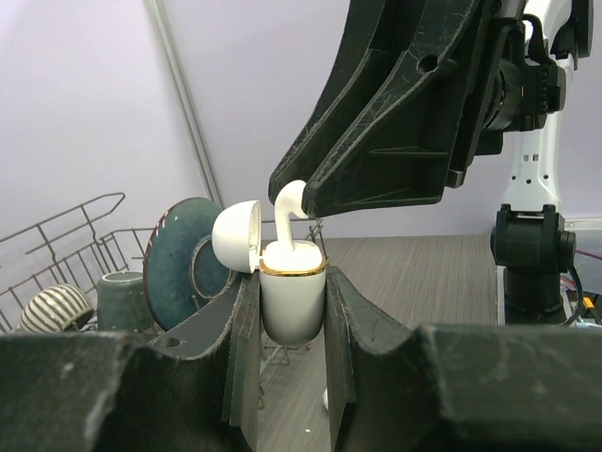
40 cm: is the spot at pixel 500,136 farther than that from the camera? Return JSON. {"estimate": false}
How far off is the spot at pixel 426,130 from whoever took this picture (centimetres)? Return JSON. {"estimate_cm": 17.8}
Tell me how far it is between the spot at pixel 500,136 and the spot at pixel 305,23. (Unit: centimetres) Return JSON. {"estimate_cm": 63.1}
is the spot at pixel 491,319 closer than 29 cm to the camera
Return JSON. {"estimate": false}
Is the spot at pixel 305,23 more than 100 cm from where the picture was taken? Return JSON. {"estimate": false}
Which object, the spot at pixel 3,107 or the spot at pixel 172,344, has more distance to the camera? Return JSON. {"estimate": "spot at pixel 3,107"}
